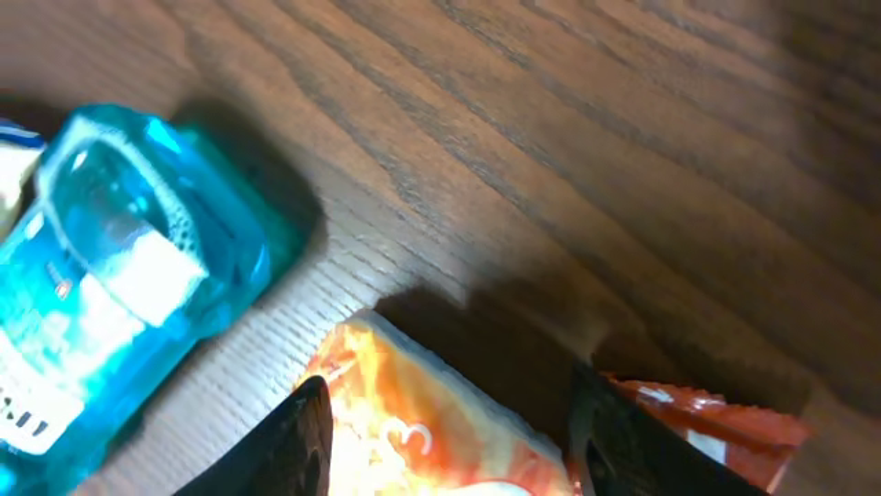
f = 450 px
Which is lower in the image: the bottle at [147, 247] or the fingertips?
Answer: the fingertips
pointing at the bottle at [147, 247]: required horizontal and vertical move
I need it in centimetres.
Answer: 7.7 centimetres to the left; 2.2 centimetres up
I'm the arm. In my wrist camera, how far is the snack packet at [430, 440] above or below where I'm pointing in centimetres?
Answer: 1.2 centimetres down
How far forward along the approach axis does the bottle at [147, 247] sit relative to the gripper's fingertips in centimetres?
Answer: 3.4 centimetres
